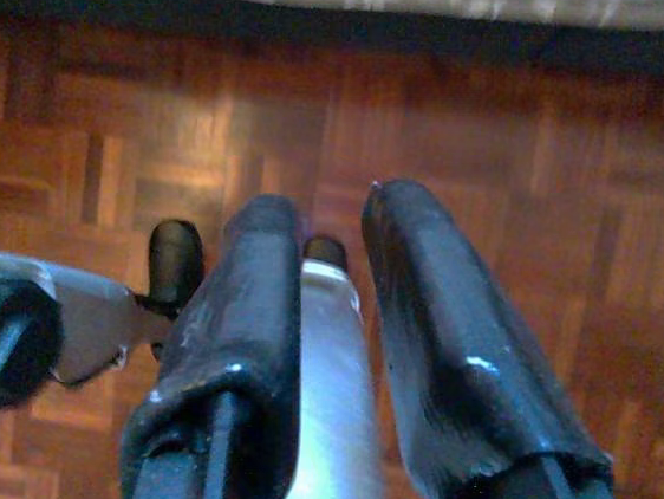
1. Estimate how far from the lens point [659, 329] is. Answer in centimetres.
Around 66.0 centimetres.
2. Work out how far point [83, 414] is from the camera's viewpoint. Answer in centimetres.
Around 72.4 centimetres.
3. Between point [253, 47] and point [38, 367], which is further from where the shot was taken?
Point [253, 47].
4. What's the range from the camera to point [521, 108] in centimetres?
Around 62.8 centimetres.
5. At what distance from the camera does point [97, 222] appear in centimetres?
Around 68.8 centimetres.
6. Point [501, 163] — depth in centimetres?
Around 63.9 centimetres.
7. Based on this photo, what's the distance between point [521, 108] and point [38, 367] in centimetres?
Around 61.0 centimetres.
